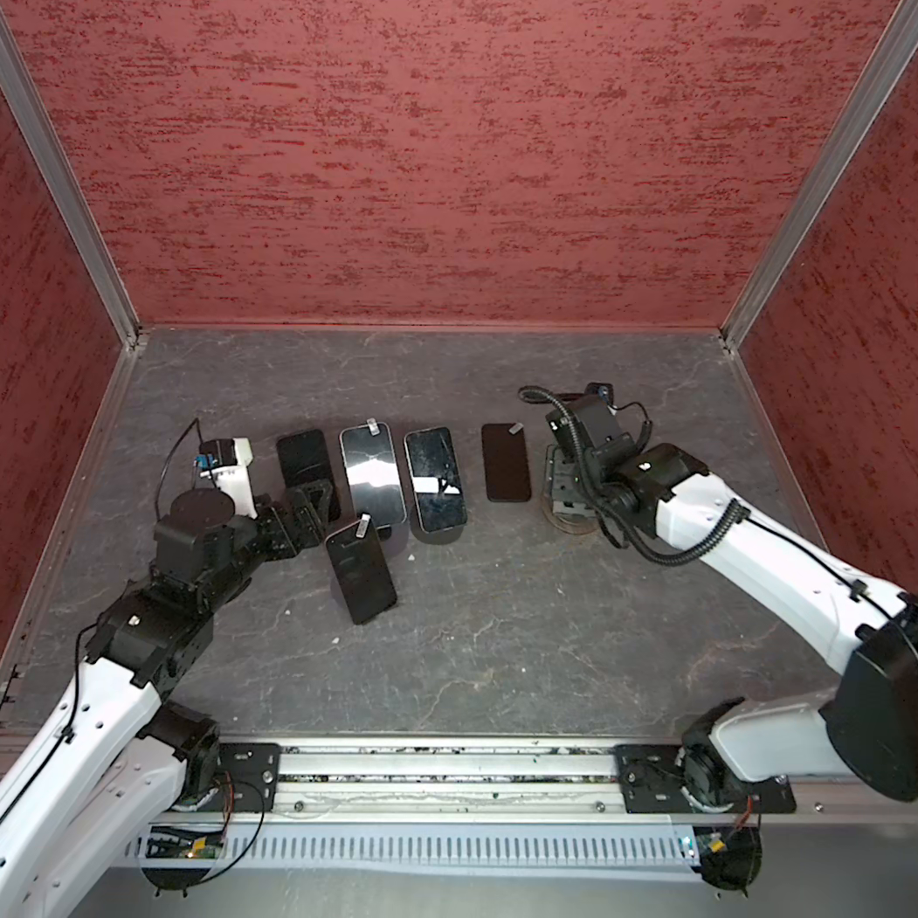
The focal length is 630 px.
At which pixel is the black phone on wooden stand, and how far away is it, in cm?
(304, 461), 91.6 cm
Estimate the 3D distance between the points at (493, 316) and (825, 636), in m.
0.864
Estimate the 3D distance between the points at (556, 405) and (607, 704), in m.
0.434
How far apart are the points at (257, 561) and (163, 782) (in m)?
0.220
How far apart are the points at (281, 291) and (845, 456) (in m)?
0.976
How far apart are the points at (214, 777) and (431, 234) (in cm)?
83.9
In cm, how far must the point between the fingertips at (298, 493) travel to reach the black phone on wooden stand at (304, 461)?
14.3
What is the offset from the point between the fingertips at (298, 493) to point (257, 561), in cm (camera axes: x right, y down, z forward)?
-2.3, 5.2, -11.5
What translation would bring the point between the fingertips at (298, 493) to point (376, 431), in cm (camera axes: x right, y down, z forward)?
9.1, -6.8, 13.0
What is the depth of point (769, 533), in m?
0.515
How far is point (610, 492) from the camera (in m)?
0.606
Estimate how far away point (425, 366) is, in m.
1.175
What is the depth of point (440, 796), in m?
0.748
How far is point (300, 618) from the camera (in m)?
0.883
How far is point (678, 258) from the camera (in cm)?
113.8
